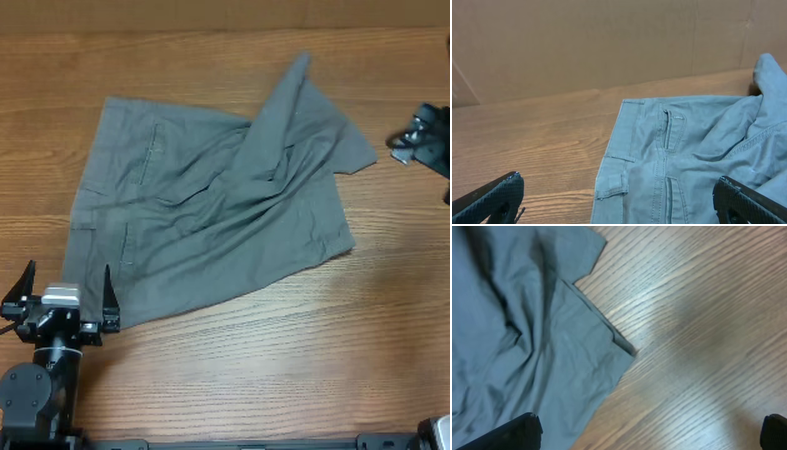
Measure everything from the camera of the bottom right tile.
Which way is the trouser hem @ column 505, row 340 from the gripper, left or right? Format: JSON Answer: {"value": "left"}
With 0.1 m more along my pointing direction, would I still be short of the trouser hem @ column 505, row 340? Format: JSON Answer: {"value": true}
